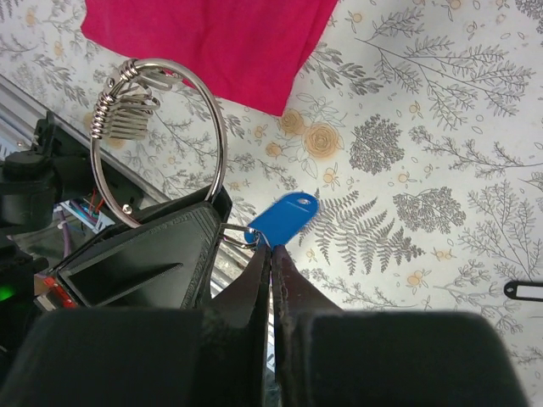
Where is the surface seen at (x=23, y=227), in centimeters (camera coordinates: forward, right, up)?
(37.2, -28.5, -2.3)

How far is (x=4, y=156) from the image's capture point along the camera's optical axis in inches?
21.17

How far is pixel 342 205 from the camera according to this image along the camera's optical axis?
0.387 m

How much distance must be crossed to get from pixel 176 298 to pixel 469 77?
32.6 centimetres

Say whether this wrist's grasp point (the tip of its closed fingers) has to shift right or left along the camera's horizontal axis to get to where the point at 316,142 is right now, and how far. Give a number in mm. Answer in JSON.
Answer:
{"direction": "right", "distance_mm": 48}

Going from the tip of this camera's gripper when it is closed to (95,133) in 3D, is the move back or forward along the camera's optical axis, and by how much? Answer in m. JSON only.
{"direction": "forward", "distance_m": 0.023}

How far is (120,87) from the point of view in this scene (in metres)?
0.163

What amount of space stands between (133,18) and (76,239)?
13.99 inches

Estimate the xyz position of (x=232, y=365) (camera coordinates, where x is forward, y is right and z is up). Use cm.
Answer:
(4.3, -0.6, -2.0)

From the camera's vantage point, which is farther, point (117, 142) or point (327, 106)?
point (117, 142)

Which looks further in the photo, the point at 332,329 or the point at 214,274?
the point at 214,274

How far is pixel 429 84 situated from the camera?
32.6cm

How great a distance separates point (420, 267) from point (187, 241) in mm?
312

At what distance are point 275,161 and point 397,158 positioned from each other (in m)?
0.138

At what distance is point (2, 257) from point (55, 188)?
190 millimetres

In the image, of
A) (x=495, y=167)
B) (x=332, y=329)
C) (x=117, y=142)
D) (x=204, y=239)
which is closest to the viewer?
(x=332, y=329)

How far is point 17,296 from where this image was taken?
23.4 centimetres

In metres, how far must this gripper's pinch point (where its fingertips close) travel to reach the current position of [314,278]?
0.289

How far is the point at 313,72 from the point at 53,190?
33.4cm

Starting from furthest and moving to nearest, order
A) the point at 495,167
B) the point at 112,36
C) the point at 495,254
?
the point at 112,36, the point at 495,254, the point at 495,167

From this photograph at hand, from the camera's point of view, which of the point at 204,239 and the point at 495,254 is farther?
the point at 495,254

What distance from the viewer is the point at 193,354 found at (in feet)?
0.103

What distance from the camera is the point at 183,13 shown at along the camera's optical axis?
0.361 meters

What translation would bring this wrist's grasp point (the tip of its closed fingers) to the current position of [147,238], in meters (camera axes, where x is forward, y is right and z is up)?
(0.003, -0.058, 0.004)

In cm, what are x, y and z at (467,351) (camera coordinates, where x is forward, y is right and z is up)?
(3.1, 1.9, -1.4)

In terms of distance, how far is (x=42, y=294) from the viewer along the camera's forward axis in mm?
155

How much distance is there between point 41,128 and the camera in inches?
19.23
